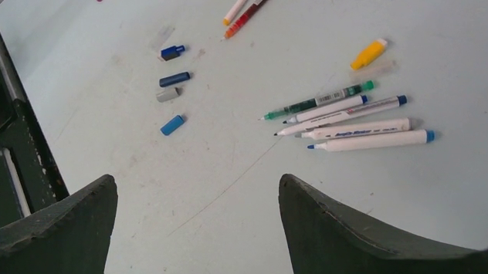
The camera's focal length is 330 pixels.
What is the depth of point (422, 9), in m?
0.352
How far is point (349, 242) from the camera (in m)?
0.078
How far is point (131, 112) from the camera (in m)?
0.469
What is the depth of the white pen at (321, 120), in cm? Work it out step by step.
Actual size ≈ 13.1 cm
Edges: (275, 133), (406, 99)
Size in pixels = √((406 − 275)² + (133 − 99)²) = 135 px
Distance from the camera = focal length × actual size / size in pixels = 330 × 13.1 / 135 = 32.0 cm
